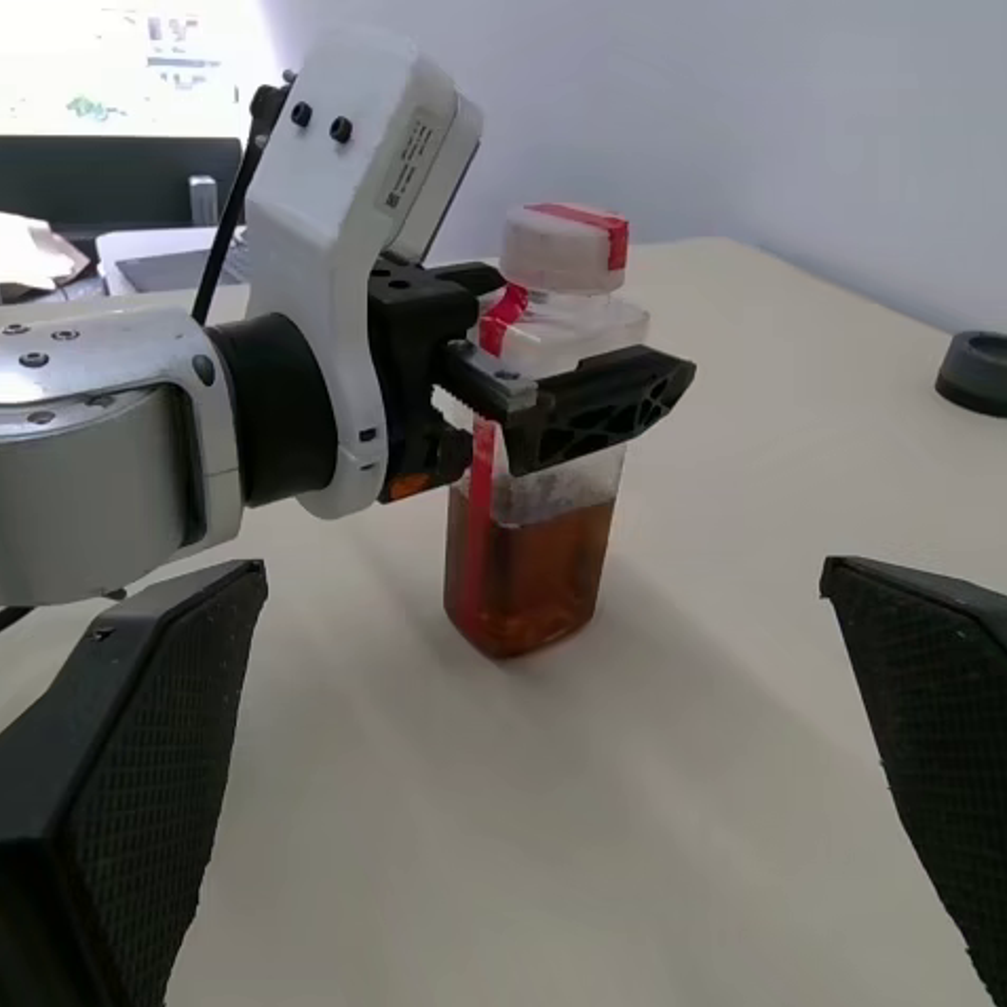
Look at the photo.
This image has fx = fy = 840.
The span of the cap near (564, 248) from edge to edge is 4 centimetres.
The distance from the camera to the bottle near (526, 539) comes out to 29 centimetres.
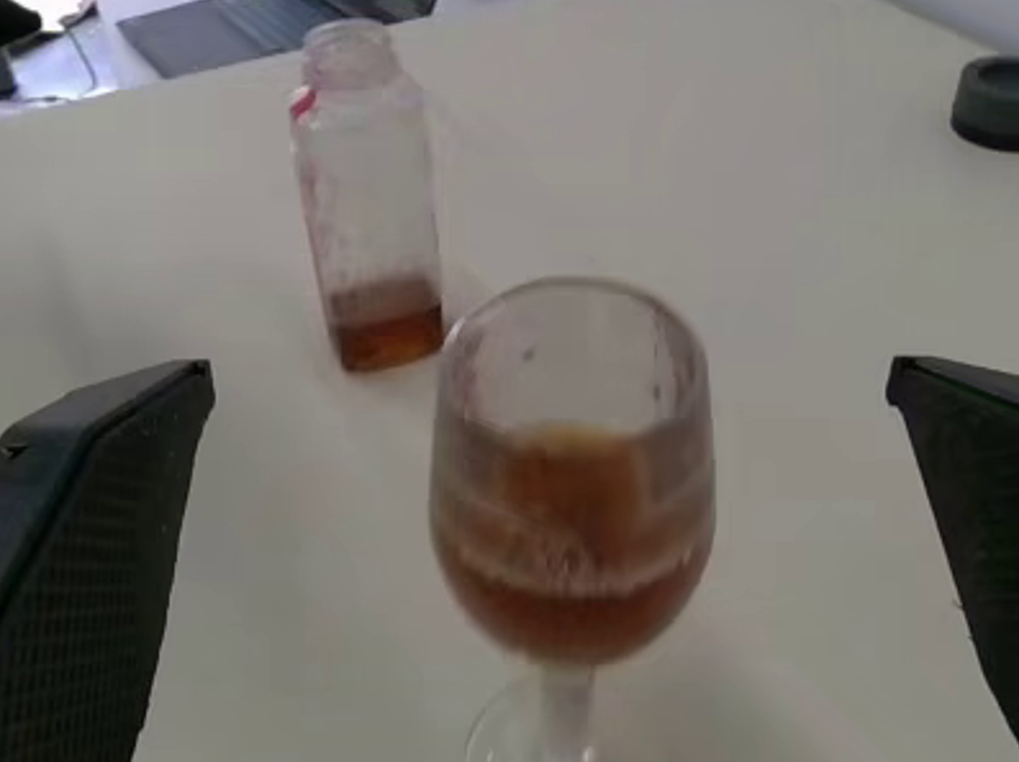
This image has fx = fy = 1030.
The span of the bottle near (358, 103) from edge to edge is 5 centimetres.
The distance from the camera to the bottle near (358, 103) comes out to 39 centimetres.
